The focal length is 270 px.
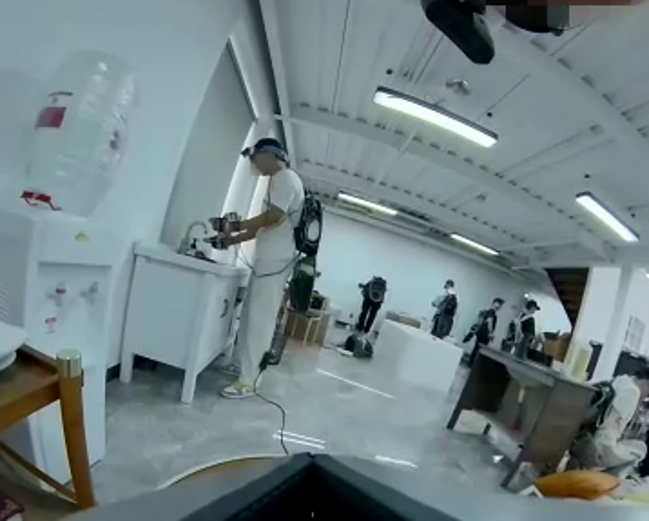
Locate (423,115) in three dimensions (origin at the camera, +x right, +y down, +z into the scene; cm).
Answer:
(90.5, -135.6, 242.2)

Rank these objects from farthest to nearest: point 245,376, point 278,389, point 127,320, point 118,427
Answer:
point 278,389
point 245,376
point 127,320
point 118,427

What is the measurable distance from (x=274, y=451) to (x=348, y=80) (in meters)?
3.322

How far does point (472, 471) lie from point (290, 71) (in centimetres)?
391.7

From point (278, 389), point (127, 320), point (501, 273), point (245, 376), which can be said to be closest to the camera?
point (127, 320)

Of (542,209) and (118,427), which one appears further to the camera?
(542,209)

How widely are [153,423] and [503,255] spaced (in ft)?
18.385

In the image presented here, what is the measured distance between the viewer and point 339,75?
2712mm

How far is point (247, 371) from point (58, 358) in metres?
1.599

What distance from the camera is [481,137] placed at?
94.72 inches

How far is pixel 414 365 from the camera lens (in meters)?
3.136

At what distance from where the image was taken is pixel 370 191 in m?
4.865

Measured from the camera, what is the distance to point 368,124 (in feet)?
11.384

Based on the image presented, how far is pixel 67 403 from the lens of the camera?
7.03 inches

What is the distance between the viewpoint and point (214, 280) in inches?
53.38

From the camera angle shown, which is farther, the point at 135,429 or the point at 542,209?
the point at 542,209

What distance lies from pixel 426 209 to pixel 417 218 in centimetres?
26.2

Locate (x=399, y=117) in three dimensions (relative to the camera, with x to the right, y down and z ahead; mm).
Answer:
(884, -1706, 3137)

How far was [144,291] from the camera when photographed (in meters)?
1.303

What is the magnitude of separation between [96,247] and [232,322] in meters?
1.462

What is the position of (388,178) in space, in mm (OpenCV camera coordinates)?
(1092, -1407, 4689)

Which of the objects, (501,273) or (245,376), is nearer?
(245,376)

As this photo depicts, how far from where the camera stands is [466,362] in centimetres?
432.0
